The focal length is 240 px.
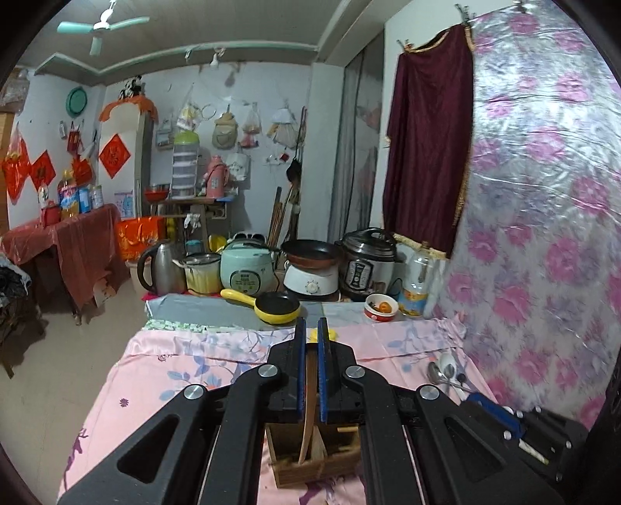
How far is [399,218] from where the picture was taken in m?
1.040

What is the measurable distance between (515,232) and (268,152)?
2.216 meters

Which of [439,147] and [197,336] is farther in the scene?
[439,147]

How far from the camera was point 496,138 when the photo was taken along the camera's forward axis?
44.4 centimetres

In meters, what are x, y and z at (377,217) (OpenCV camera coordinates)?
(0.361, -0.258, 1.271)

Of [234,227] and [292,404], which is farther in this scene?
[234,227]

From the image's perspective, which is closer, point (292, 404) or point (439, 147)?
point (292, 404)

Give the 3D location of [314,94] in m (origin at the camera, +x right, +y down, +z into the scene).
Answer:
(0.027, -1.607, 1.854)

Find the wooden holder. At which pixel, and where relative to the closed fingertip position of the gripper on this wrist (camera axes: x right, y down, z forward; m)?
[314, 462], offset (0.004, 0.235, 0.113)

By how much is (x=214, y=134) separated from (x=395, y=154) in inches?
71.14

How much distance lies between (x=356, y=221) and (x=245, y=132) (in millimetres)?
1423

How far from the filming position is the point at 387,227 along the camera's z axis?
107.7 cm

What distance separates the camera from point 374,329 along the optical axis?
71.6 centimetres

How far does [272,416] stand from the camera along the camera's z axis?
0.069m

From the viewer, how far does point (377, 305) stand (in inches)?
32.43

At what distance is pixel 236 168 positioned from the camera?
6.797ft

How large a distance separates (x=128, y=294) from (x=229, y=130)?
1779 millimetres

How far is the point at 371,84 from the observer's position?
1.704 m
